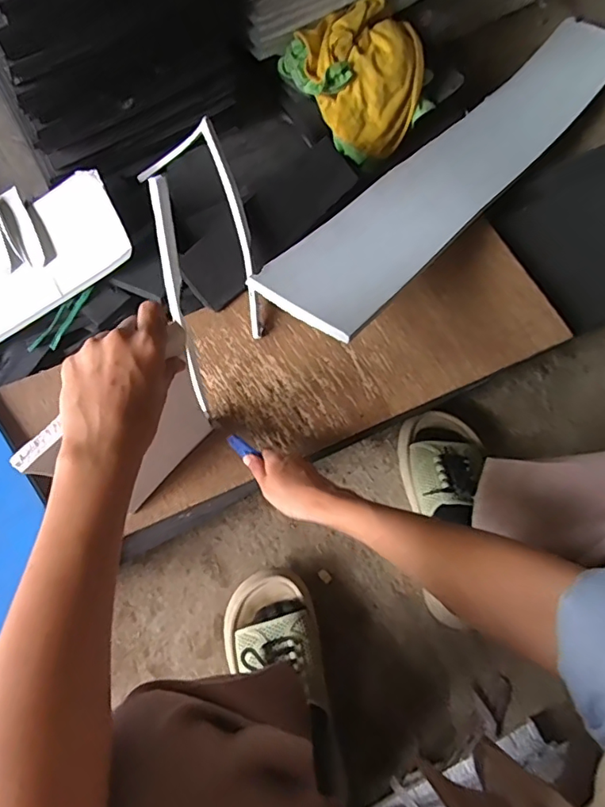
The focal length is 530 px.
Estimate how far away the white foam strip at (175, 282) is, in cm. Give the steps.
Endpoints: (157, 174), (203, 413)
Actual size ≈ 26.2 cm
Size in the image = √((203 - 157)² + (413 - 174)²) = 243 px
Depth = focal length × actual size / size in the image = 530 × 26.2 / 243 = 57.1 cm
